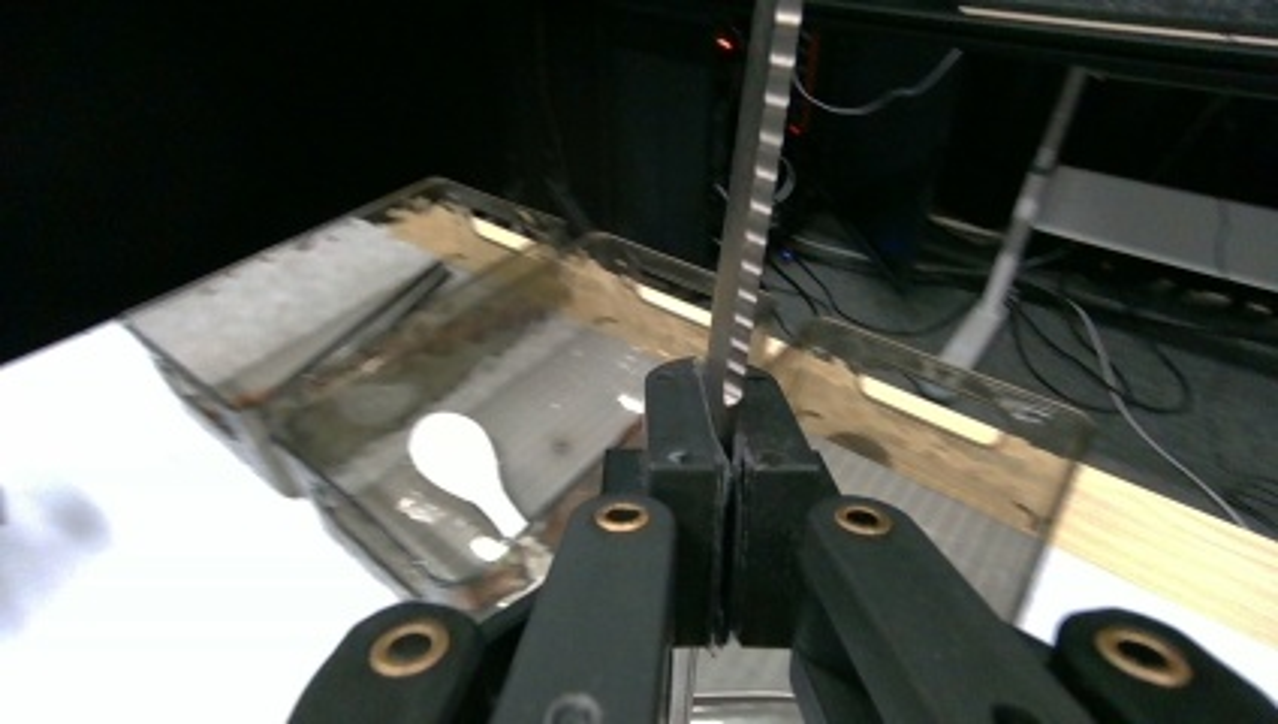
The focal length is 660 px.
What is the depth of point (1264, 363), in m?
1.45
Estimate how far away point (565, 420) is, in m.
0.44
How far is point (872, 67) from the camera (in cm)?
145.4
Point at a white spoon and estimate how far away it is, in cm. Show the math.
Pixel: (450, 444)
Edges: (455, 495), (492, 448)
Span in the image = √((492 - 455)² + (495 - 448)²) = 60 px
Physical span ≈ 3.6 cm
Depth = focal length · physical span / span in the image = 660 · 3.6 / 60 = 39.6 cm
